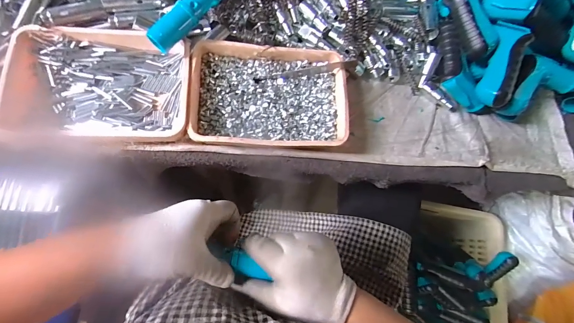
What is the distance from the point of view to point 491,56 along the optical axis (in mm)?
406

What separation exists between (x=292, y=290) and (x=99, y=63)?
0.36m

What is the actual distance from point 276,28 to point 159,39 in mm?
164

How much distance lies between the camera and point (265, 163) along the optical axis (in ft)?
1.27

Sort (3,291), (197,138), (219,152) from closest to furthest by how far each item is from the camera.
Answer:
(3,291)
(197,138)
(219,152)

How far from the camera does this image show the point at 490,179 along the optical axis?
436 mm

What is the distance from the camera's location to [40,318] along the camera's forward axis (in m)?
0.25

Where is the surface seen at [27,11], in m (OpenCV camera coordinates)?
(-0.318, -0.183, 0.350)

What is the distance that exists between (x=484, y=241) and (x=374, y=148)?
1.959 ft

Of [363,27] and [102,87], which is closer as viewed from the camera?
[102,87]

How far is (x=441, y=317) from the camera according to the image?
752mm

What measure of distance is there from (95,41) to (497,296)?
37.89 inches

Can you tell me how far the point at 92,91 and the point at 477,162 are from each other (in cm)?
53.3

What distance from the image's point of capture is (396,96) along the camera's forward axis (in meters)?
0.44

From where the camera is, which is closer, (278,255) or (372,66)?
(278,255)

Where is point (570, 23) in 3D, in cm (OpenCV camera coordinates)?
(42.4, -20.5, 42.6)

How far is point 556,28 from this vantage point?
44.7 centimetres

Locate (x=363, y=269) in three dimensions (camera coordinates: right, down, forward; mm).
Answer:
(129, 183, 485)

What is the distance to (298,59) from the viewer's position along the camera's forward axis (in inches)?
15.76

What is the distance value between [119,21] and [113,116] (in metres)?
0.13

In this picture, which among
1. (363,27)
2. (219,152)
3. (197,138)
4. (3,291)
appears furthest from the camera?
(363,27)

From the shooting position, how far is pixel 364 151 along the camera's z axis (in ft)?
1.35

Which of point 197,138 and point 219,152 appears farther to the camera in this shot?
point 219,152
